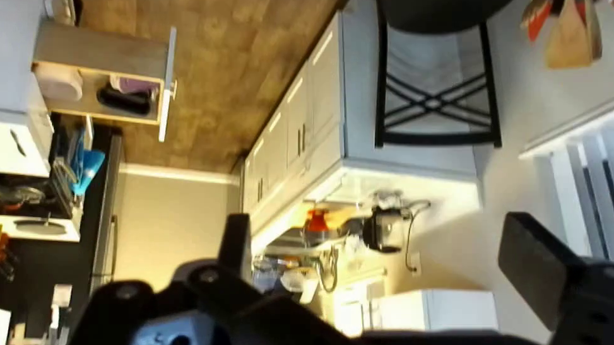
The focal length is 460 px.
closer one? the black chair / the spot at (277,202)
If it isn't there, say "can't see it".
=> black chair
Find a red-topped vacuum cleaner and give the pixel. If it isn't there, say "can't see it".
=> can't see it
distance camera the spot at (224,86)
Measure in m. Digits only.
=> 2.73
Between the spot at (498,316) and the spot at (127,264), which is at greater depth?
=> spot at (127,264)
